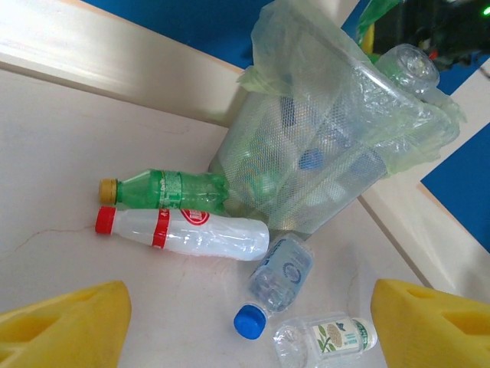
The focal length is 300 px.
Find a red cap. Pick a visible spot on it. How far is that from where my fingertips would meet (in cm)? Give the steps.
Where the fingertips would meet: at (250, 295), depth ~ 9.4 cm
Red cap: at (106, 215), depth ~ 32.3 cm
Ahead = object depth - fingertip depth = 32.3 - 9.4 = 22.9 cm
Right of the fingertips ~ -15.2 cm
Down from the fingertips ~ -0.1 cm
Straight-line distance = sqrt(ahead**2 + right**2 + down**2) = sqrt(22.9**2 + (-15.2)**2 + (-0.1)**2) = 27.5 cm
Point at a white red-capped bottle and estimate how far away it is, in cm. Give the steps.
Location: (187, 231)
Edges: (97, 218), (268, 243)
Apparent span = sqrt((268 - 97)**2 + (243 - 218)**2) = 173 px
Actual span ~ 19.9 cm
Distance = focal length * actual span / apparent span = 300 * 19.9 / 173 = 34.5 cm
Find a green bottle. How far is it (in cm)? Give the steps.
Location: (155, 188)
Edges: (100, 186), (227, 194)
Apparent span = sqrt((227 - 100)**2 + (194 - 186)**2) = 127 px
Actual span ~ 16.2 cm
Distance = focal length * actual span / apparent span = 300 * 16.2 / 127 = 38.3 cm
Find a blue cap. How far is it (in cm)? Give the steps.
Location: (250, 321)
Edges: (241, 335), (259, 308)
Apparent span = sqrt((259 - 241)**2 + (335 - 308)**2) = 32 px
Actual span ~ 3.2 cm
Distance = focal length * actual span / apparent span = 300 * 3.2 / 32 = 30.0 cm
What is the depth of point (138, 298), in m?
0.306
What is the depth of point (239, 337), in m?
0.333
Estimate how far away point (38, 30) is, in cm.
45.2
